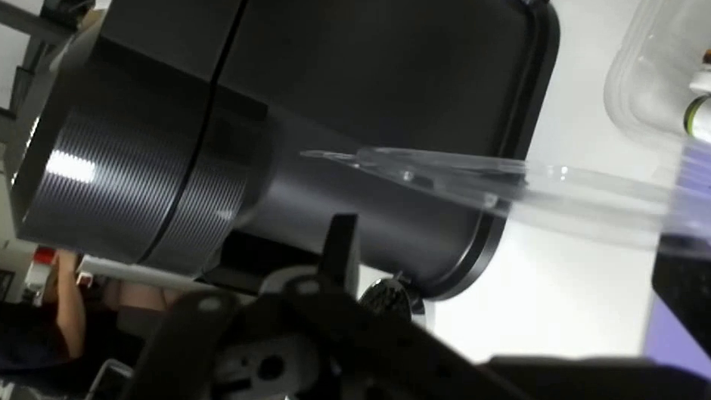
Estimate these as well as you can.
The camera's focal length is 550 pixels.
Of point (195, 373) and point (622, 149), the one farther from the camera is point (622, 149).
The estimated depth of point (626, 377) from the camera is 9.1 centimetres.
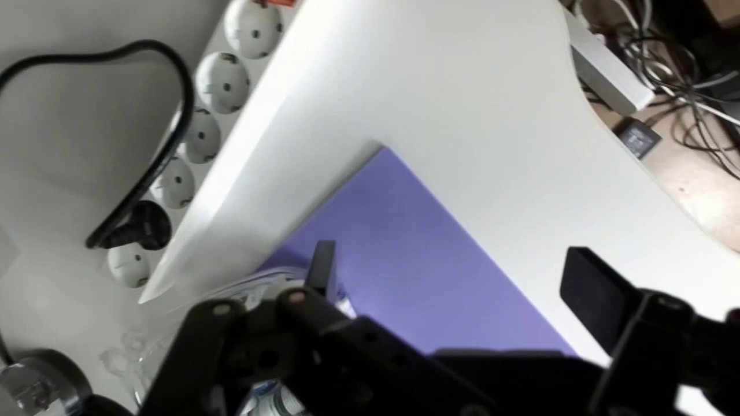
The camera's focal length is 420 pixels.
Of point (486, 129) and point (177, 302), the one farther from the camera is point (177, 302).
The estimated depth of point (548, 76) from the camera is 26.6 centimetres.
